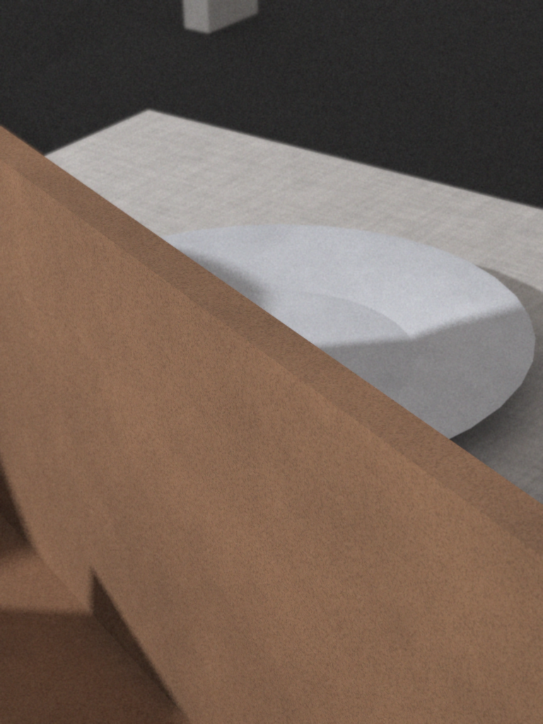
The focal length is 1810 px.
**Question:** Give me the range from the camera to pixel (283, 628).
[a] 37 cm [b] 52 cm
**Answer:** b

**Question:** quick check: pixel (232, 622) or pixel (295, 32) closer to cam?
[a] pixel (295, 32) [b] pixel (232, 622)
**Answer:** b

**Question:** Does pixel (435, 635) or pixel (23, 476) sit farther from the camera?
[a] pixel (23, 476) [b] pixel (435, 635)
**Answer:** a

**Question:** How long would a straight line from pixel (295, 32) to pixel (435, 635) be?
[a] 324 cm [b] 149 cm [c] 68 cm
**Answer:** a

